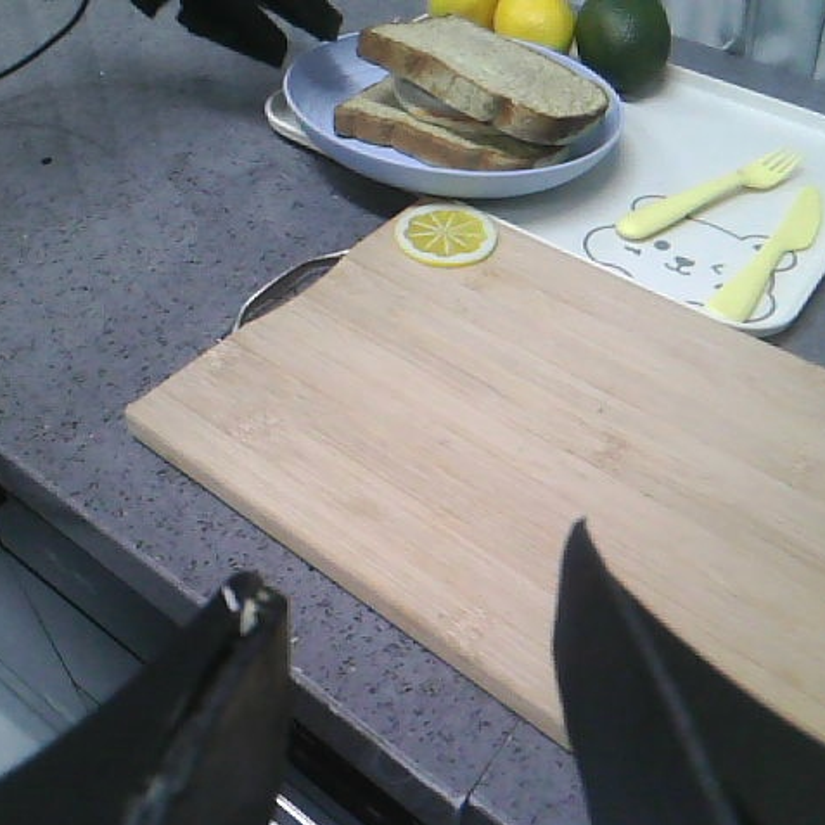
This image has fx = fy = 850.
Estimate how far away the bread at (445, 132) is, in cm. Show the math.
True size ≈ 13.8 cm
Edge pixels: (345, 100), (546, 164)
Size in pixels = √((546 − 345)² + (164 − 100)²) = 211 px
Distance = focal length × true size / size in pixels = 850 × 13.8 / 211 = 55.6 cm
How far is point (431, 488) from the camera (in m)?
0.363
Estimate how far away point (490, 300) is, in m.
0.452
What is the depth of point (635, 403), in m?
0.402
